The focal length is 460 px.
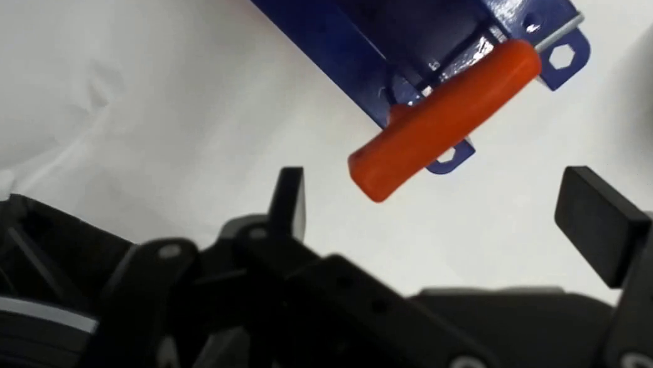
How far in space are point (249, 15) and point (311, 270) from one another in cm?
23.8

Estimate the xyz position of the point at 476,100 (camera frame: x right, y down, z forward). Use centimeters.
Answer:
(5.2, -2.9, 15.5)

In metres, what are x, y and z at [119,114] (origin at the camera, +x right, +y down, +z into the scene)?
(-0.144, -0.049, 0.333)

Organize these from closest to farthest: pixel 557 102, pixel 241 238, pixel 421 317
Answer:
1. pixel 421 317
2. pixel 241 238
3. pixel 557 102

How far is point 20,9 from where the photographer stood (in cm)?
30.7

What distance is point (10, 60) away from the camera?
1.056 ft

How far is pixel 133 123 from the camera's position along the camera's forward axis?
335 mm

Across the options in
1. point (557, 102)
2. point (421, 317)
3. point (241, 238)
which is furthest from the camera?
point (557, 102)

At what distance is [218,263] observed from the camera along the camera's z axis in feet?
0.365

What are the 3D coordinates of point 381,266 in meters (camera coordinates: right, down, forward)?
(0.043, 0.064, 0.357)

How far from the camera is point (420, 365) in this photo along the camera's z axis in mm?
68

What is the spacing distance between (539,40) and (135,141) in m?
0.276

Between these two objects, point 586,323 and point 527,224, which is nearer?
point 586,323

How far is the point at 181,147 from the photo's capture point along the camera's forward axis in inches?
13.31

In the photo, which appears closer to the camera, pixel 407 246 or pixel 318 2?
pixel 318 2

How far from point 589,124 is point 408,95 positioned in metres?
0.148

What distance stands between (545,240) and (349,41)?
22.1 cm

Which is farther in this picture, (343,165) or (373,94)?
(343,165)

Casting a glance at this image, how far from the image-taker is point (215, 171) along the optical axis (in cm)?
34.1

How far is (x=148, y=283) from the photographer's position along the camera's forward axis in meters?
0.097

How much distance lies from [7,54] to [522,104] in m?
0.340

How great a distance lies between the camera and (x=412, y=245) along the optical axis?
13.57 inches

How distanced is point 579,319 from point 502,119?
0.227 meters
